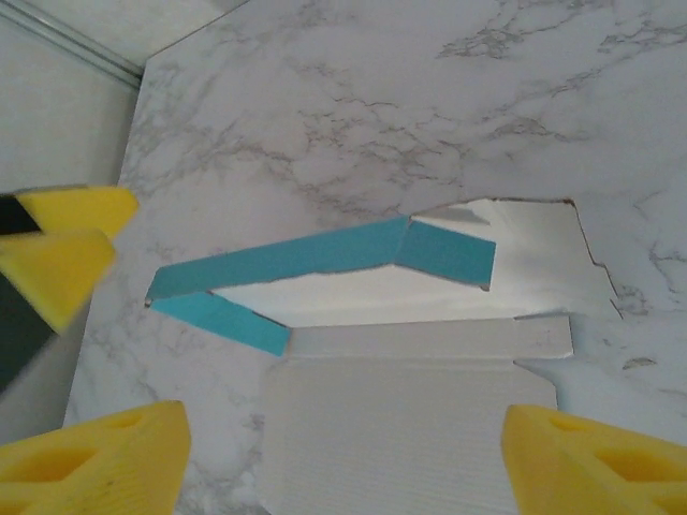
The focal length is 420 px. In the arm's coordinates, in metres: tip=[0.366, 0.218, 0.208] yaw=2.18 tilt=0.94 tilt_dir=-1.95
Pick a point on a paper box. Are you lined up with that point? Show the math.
Paper box: at (476, 260)
Spot straight below the gripper: (551, 407)
Offset right in the picture ≈ 0.009 m (measured in the arm's xy plane; from this camera angle, the point appears left of the landing spot)
Offset up in the picture ≈ 0.053 m
Picture right, in the arm's axes = (cos(yaw), sin(yaw)) = (cos(2.18), sin(2.18)) = (-0.572, 0.820)
Picture up, in the arm's axes = (-sin(yaw), cos(yaw)) = (-0.820, -0.572)
Move = offset right · picture right + offset up · picture up = 0.009 · (-0.572, 0.820) + 0.053 · (-0.820, -0.572) = (-0.049, -0.023) m
Target = tip + move = (0.366, 0.218) + (-0.049, -0.023) = (0.317, 0.195) m
Length of the move = √((-0.049)² + (-0.023)²) = 0.054 m
Lined up (within 0.02 m)? 0.054 ≥ 0.02, so no
